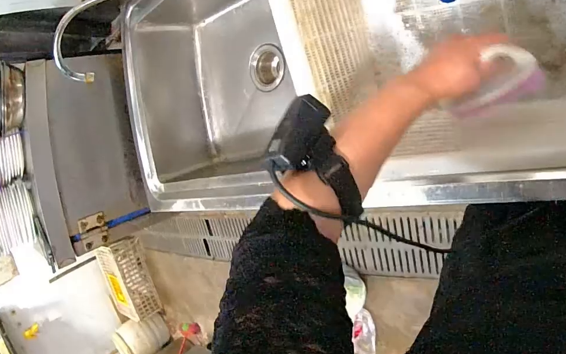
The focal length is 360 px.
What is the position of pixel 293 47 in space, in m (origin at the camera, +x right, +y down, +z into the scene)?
(0.006, -0.177, 0.479)

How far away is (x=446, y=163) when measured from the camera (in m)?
0.420

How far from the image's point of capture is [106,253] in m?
3.231

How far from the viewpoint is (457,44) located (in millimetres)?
343

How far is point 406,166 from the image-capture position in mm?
452

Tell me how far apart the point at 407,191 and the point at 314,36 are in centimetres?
26.1

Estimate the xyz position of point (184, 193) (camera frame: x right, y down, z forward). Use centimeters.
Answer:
(-25.5, 3.8, 89.9)

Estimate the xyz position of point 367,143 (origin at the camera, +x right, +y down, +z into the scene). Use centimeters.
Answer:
(7.6, -3.0, 31.9)

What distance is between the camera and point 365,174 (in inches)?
12.77

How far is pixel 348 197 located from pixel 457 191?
19.1cm

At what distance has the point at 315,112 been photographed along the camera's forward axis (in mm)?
309

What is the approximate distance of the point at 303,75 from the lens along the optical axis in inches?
19.30

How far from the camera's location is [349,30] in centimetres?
54.0

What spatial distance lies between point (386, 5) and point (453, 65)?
259mm

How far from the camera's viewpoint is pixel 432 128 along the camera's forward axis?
48.3 centimetres

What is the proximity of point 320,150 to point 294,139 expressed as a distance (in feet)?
0.079
